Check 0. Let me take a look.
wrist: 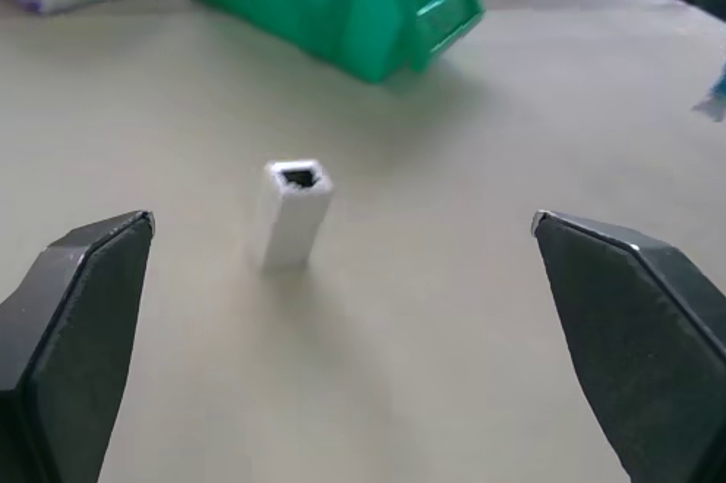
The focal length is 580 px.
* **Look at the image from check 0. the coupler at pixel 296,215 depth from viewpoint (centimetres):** 19
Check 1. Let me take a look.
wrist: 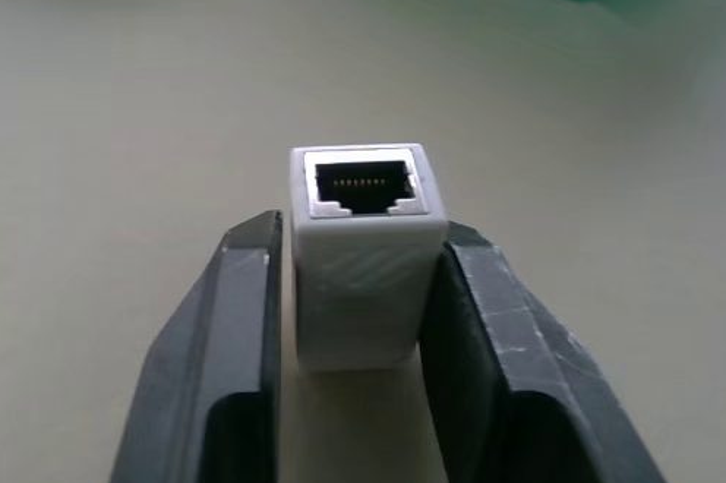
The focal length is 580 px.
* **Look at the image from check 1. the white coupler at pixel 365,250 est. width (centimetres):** 2
